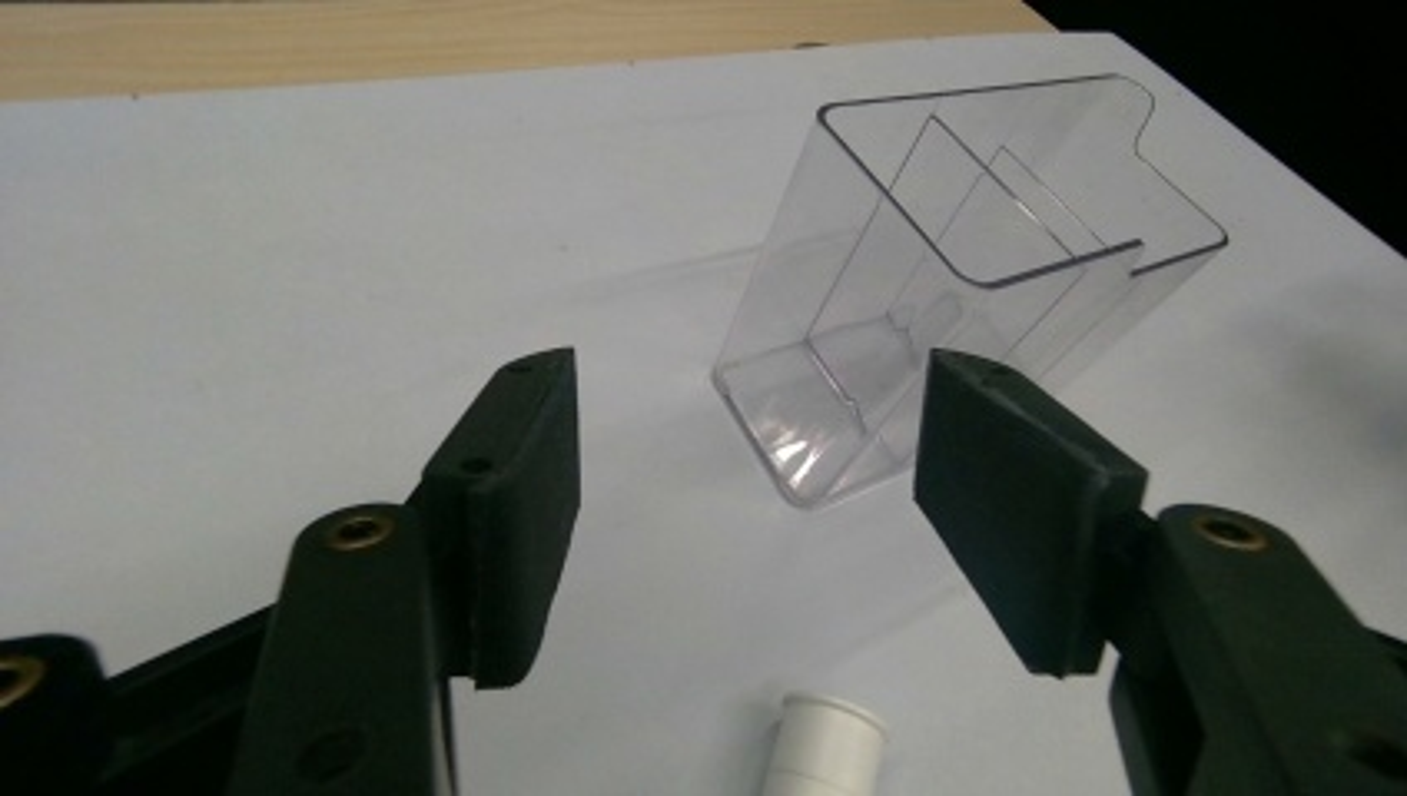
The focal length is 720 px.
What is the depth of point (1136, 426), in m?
0.288
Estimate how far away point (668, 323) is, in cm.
25.5
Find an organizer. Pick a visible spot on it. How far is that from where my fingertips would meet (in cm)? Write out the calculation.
Where the fingertips would meet: at (767, 411), depth ≈ 11.2 cm
Organizer: at (990, 223), depth ≈ 23.4 cm
Ahead = object depth − fingertip depth = 23.4 − 11.2 = 12.2 cm
Right of the fingertips ≈ 8.4 cm
Down from the fingertips ≈ -5.9 cm
Distance = √(ahead² + right² + down²) = √(12.2² + 8.4² + (-5.9)²) = 15.9 cm
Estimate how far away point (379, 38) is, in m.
0.335
